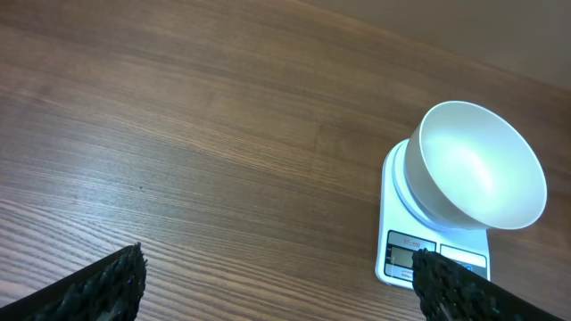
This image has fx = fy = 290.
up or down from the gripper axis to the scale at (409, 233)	down
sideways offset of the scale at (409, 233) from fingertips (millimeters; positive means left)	-154
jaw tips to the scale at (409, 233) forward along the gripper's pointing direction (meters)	0.22
